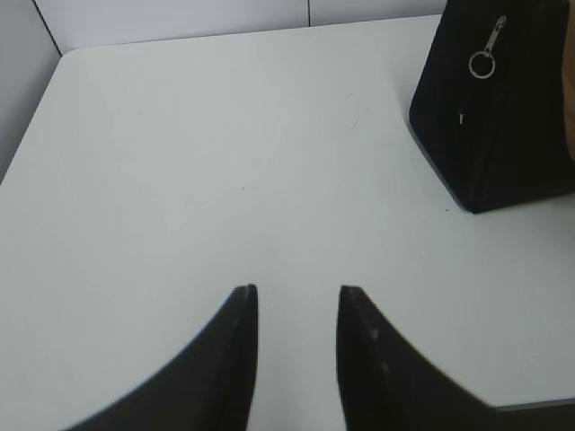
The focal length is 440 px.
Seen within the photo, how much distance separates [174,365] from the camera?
0.080 meters

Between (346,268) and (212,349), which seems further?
(346,268)

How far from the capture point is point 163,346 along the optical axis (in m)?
0.335

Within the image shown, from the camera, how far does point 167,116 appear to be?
1.758ft

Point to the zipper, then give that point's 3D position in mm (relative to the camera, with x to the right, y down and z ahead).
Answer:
(486, 51), at (153, -118, 346)

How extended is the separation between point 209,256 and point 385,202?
172 millimetres

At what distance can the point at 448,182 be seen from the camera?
0.430 m

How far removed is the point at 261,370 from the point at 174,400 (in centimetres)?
26.6

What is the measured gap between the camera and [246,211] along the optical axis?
1.388 ft

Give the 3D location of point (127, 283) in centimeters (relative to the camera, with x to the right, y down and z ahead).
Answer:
(-13.8, 6.8, 37.5)

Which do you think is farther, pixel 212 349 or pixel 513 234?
pixel 513 234

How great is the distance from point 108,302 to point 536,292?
0.343 metres

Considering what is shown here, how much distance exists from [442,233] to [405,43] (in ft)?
1.118

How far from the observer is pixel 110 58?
2.093ft

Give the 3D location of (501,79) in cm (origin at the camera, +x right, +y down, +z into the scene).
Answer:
(16.1, -9.4, 33.8)

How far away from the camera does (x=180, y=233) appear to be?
1.343 feet

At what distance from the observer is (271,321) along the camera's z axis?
0.344 meters

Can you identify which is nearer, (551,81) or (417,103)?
(551,81)
